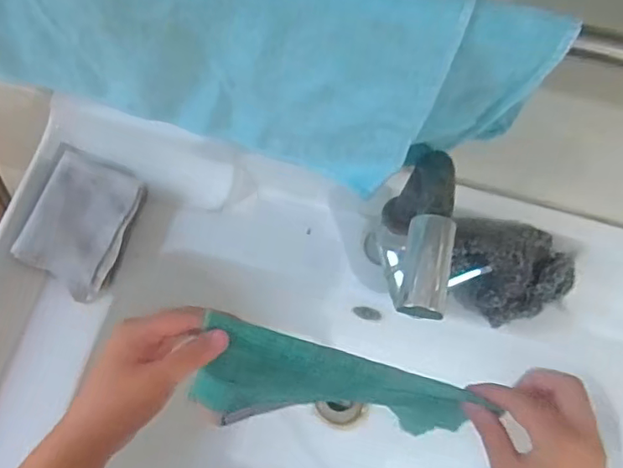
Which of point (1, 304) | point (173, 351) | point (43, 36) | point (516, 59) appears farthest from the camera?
point (1, 304)

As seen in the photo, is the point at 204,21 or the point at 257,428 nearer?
the point at 204,21

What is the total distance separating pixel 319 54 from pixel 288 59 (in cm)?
2.2

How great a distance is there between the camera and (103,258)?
1.937ft

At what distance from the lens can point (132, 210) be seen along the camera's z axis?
2.031 feet

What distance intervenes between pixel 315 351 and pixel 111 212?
1.058 feet

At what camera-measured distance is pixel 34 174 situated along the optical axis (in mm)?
605

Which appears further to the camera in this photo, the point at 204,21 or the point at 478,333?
the point at 478,333

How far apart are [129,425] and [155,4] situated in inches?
10.27

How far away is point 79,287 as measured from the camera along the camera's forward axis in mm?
583

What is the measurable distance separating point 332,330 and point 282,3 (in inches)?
16.08

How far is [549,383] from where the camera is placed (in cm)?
39.1

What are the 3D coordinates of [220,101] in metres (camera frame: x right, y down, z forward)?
(-0.068, -0.096, 0.426)

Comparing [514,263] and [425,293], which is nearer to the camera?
[425,293]

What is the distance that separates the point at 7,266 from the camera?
56.7 cm

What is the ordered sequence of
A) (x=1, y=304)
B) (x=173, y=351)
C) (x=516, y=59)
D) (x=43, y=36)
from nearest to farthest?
(x=516, y=59) < (x=173, y=351) < (x=43, y=36) < (x=1, y=304)

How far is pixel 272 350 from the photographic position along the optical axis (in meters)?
0.400

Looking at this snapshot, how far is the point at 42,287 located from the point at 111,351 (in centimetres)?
27.6

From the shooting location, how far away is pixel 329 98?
1.260 feet

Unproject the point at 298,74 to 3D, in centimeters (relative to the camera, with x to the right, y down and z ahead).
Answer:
(-1.0, -10.0, 37.4)

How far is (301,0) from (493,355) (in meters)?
0.422

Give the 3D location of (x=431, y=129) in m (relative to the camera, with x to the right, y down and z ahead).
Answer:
(0.084, -0.073, 0.430)

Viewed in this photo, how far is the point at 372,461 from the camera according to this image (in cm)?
62.6
